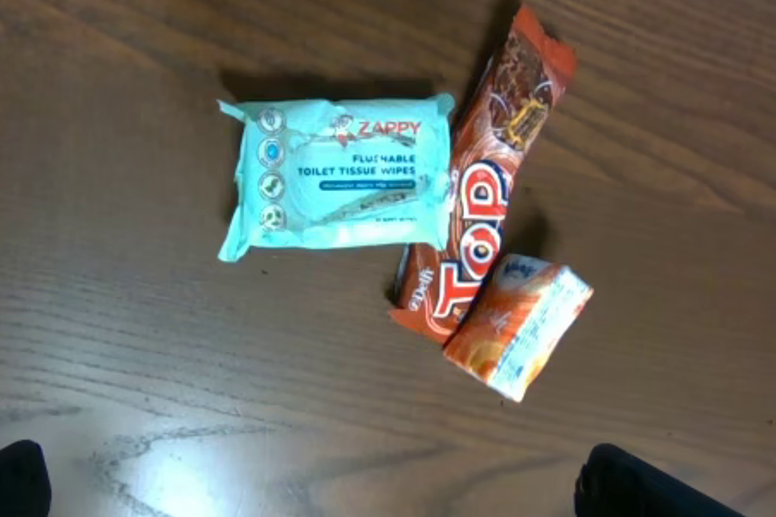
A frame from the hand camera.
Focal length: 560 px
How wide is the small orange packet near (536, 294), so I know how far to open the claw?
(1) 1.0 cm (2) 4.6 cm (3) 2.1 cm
(2)
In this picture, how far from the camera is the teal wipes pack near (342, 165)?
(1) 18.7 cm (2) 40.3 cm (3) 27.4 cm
(3)
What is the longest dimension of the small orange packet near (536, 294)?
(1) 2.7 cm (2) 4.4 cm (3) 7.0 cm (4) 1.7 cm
(3)
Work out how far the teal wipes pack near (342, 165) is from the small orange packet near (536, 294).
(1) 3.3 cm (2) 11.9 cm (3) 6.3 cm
(2)
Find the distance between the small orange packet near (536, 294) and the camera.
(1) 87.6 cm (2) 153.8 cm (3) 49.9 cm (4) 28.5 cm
(4)
